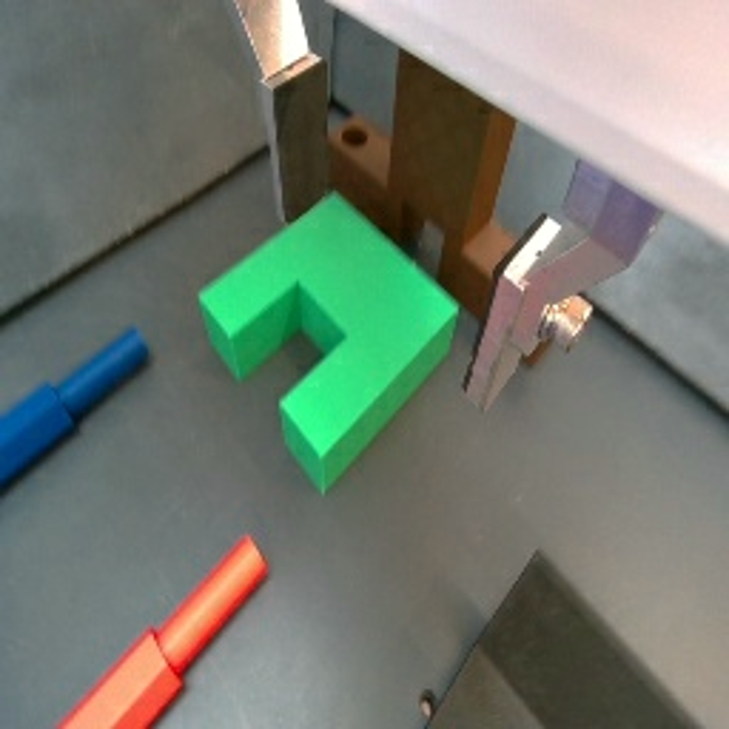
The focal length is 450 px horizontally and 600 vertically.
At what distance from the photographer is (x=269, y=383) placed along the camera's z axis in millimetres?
250

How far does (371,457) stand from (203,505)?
8.5 cm

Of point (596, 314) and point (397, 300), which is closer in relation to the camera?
point (397, 300)

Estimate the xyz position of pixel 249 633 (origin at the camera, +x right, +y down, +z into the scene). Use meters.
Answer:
(-0.046, 0.086, 0.191)

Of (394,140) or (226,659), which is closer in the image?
(226,659)

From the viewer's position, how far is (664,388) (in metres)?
0.261

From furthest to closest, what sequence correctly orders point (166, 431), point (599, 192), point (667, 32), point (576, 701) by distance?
point (166, 431) > point (576, 701) > point (599, 192) > point (667, 32)

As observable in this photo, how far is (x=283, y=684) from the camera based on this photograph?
0.183 meters

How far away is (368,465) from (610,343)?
0.165 metres

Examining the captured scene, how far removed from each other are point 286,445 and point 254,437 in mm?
17

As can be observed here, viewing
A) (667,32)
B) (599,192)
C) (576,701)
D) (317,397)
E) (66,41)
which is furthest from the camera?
(66,41)

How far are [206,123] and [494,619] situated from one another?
291mm

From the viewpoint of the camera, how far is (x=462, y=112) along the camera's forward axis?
22.0 centimetres

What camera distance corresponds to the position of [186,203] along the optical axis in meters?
0.315

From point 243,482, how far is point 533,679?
144 mm

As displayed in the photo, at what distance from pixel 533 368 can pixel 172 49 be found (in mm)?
279

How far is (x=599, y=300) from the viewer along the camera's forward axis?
276 millimetres

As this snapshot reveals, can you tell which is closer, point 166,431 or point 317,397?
point 317,397

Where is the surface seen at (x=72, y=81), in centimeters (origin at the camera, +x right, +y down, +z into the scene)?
(-16.9, -12.8, 26.3)

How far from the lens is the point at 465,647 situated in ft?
0.632

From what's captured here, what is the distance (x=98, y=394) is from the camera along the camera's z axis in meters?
0.232

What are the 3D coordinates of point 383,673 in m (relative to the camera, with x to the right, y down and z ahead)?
(0.011, 0.096, 0.186)

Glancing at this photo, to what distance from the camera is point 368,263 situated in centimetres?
25.4
